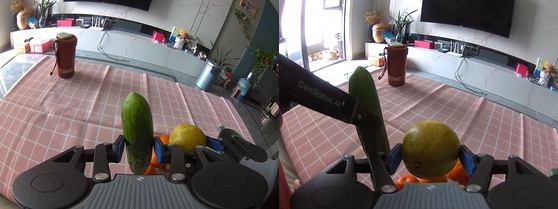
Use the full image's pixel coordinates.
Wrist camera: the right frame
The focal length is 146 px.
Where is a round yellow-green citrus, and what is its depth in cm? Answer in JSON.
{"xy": [431, 150], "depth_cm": 11.1}
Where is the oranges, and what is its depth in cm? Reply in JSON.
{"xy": [456, 172], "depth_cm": 23.9}
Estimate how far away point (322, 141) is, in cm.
28.0
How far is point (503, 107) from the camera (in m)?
0.517
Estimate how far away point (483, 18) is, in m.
1.390
